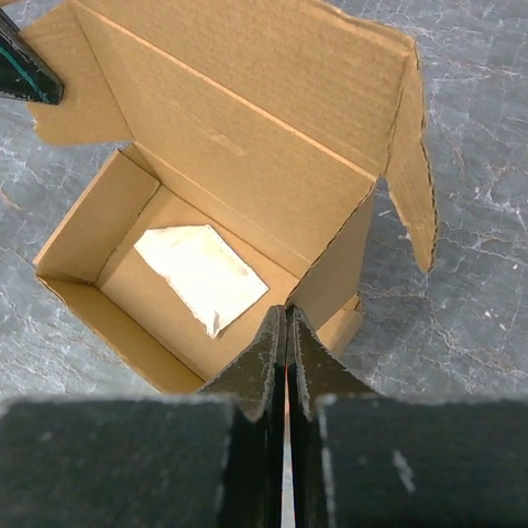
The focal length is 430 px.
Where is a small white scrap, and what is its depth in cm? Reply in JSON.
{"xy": [207, 274], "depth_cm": 28.9}
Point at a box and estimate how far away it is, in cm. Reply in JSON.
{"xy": [265, 112], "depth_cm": 16.6}
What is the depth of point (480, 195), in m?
0.269
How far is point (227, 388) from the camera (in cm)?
8.2
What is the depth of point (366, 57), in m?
0.119
